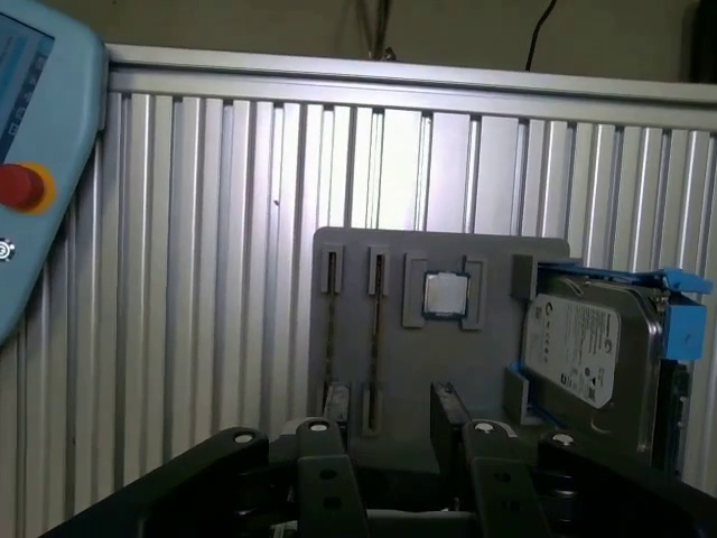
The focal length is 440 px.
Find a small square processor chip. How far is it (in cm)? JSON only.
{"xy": [446, 294], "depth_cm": 34.4}
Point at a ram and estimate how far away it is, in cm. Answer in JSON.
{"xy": [376, 335], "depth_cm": 35.3}
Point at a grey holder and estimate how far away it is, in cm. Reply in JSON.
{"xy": [492, 252], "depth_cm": 35.3}
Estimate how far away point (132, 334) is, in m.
0.360
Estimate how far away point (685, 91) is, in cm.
35.3
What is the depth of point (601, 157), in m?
0.358
